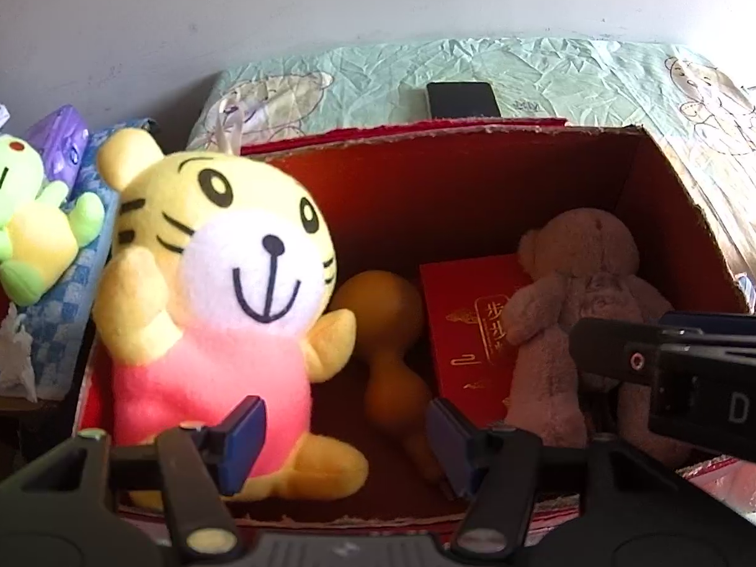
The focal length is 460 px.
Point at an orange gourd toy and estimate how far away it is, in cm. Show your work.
Location: (385, 303)
Edges: (367, 271), (431, 481)
Apparent size = sqrt((431 - 367)^2 + (481 - 271)^2) = 220 px
Physical size: about 12.5 cm
Depth = focal length * physical size / apparent size = 460 * 12.5 / 220 = 26.1 cm
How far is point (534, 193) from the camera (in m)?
0.258
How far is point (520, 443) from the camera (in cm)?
9.4
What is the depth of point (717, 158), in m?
0.373
